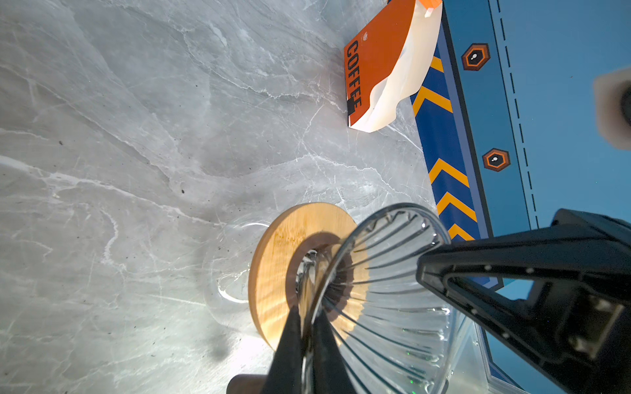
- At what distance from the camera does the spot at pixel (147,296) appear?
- Approximately 7.7in.
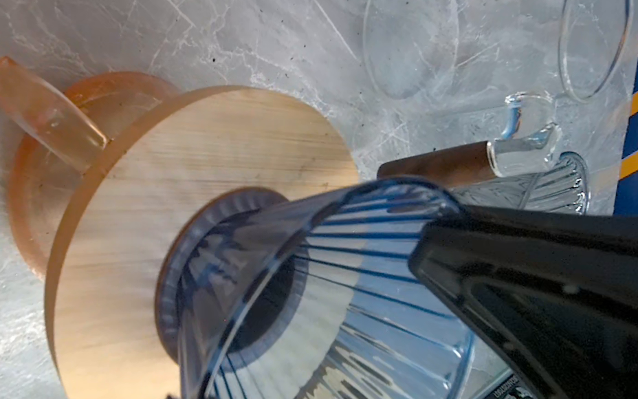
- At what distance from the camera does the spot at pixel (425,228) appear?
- Approximately 5.5in.
